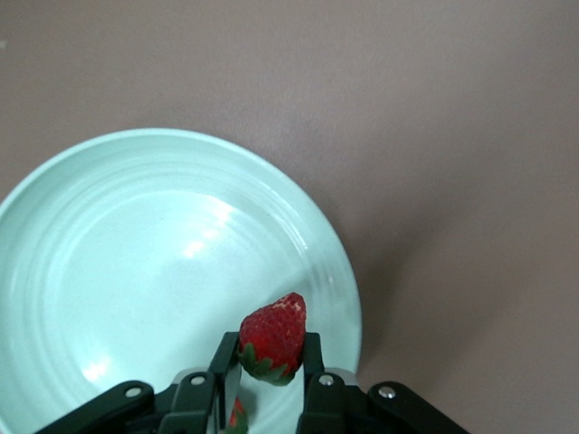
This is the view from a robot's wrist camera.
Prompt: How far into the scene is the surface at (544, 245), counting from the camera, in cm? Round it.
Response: 20

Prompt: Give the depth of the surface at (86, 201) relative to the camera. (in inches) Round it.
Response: 7

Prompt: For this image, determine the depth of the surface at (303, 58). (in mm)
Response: 191

